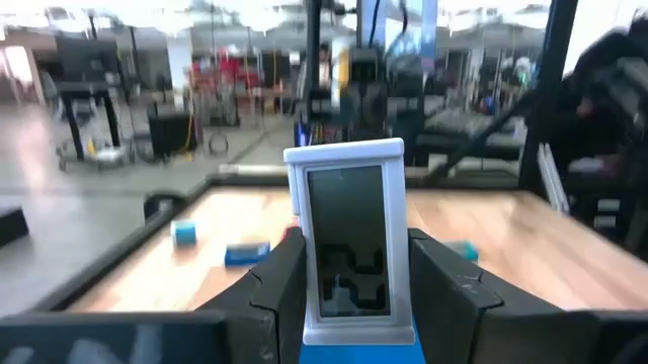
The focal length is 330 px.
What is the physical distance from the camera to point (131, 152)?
4.38 meters

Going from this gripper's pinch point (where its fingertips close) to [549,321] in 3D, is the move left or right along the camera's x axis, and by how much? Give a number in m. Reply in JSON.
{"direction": "right", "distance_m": 0.020}

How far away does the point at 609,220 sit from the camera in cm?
73.3

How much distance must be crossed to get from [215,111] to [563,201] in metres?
5.13

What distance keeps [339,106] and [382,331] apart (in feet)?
1.53

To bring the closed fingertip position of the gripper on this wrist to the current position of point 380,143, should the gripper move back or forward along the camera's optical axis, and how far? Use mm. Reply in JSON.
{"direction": "back", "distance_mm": 23}

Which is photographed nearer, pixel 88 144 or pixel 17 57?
pixel 88 144

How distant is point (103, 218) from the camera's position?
8.643 ft

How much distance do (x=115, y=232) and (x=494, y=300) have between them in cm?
287.4

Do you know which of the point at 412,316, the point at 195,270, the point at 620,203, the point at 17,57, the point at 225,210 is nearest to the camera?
the point at 412,316

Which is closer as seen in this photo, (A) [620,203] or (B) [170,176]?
(A) [620,203]

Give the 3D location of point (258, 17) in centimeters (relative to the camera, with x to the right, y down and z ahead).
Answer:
(-100.4, -246.5, 479.4)

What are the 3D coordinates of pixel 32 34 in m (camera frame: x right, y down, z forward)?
(-3.898, -1.994, 4.309)

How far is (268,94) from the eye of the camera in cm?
520.6

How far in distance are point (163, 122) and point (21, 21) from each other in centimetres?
235.2

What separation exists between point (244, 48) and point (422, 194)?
15.986 ft

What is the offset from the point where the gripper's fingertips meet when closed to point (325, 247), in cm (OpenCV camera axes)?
(-1.1, -0.1, -1.3)

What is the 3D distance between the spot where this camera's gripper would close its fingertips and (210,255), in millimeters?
420

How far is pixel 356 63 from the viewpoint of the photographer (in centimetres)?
54.2

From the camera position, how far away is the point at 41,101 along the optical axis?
4807 millimetres

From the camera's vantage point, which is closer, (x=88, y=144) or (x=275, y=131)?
(x=88, y=144)

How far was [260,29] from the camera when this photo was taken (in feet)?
15.92

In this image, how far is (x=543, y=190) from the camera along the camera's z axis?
697 millimetres

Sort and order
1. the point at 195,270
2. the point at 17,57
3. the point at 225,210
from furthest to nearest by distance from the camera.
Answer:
the point at 17,57 > the point at 225,210 > the point at 195,270

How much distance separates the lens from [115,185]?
3390 millimetres

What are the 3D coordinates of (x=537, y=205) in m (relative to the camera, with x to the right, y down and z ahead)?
(0.423, 0.042, 0.655)

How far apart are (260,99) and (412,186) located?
4872 mm
